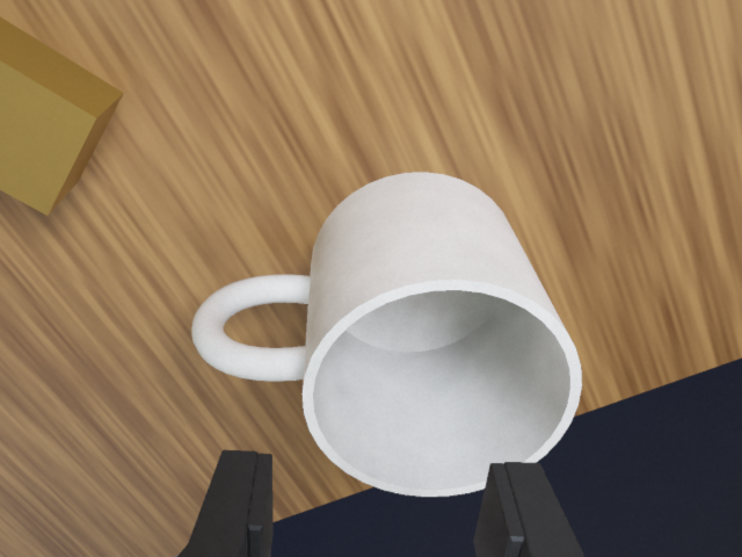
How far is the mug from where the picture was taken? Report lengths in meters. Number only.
0.263

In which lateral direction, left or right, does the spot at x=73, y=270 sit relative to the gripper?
left

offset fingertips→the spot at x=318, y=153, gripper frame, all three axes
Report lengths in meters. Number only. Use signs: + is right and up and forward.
-0.015, 0.016, 0.137

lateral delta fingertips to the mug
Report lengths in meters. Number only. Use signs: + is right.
0.024

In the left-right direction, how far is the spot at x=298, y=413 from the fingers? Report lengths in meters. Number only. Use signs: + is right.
-0.024

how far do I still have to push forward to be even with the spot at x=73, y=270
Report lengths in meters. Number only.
0.136

